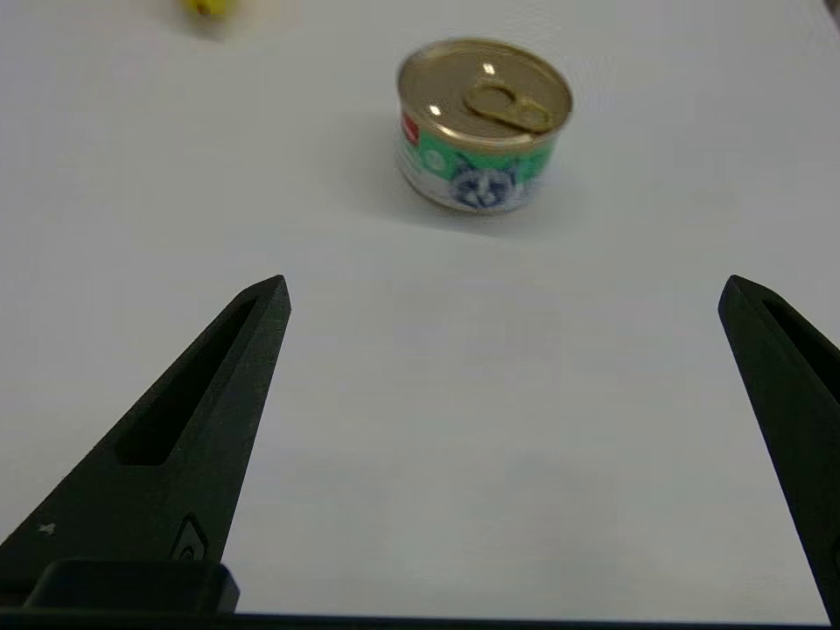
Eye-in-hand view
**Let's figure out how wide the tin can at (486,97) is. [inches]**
2.5 inches

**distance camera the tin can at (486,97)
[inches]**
8.7 inches

